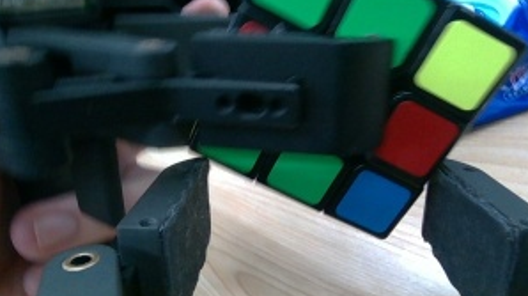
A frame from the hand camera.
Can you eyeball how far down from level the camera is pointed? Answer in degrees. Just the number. 30
